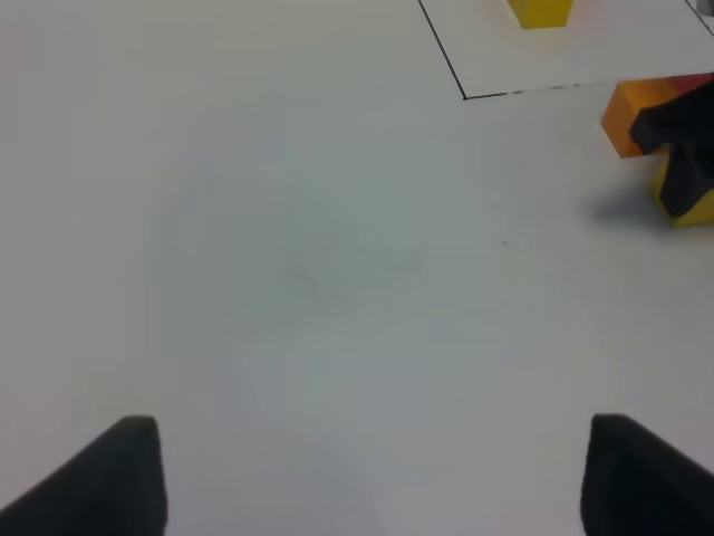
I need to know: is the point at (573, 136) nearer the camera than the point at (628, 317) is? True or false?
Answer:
false
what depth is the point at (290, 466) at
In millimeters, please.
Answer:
about 358 mm
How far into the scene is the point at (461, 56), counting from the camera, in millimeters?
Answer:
about 559 mm
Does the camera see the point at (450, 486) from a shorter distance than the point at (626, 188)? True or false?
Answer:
true
